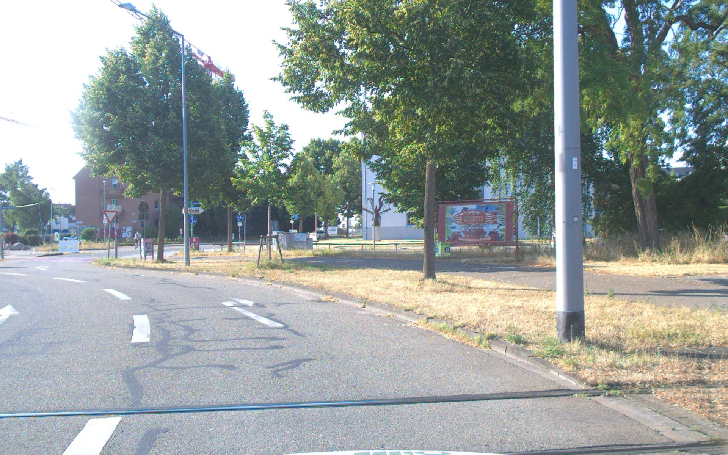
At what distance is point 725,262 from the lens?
19.7 meters

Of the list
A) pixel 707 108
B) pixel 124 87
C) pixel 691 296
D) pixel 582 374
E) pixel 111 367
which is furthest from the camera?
pixel 124 87

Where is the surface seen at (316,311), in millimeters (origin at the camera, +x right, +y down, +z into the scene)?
(-1040, 1641, 11969)

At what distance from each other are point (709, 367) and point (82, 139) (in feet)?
99.2

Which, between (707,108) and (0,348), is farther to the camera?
(707,108)

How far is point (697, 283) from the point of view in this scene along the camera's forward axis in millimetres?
15085

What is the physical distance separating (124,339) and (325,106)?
943 cm

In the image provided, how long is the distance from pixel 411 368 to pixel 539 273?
12.5m

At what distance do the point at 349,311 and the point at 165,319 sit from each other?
3.44m

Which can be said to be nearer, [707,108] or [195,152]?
[707,108]

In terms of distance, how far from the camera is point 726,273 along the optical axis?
1696 cm

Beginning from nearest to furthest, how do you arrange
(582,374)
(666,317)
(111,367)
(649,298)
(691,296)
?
(582,374)
(111,367)
(666,317)
(649,298)
(691,296)

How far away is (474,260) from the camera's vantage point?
2442 cm

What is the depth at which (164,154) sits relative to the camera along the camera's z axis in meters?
27.3

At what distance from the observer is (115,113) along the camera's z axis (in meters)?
27.9

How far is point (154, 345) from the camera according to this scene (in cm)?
835

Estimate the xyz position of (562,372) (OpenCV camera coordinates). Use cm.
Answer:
(204, 151, 650)

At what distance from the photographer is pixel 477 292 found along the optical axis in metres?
14.2

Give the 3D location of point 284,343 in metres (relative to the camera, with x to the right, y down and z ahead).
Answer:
(-1.19, 1.58, 8.51)

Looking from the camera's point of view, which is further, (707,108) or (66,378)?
(707,108)

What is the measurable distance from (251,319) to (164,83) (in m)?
21.6

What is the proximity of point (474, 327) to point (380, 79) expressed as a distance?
6.40 metres

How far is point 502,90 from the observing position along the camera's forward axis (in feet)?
42.3
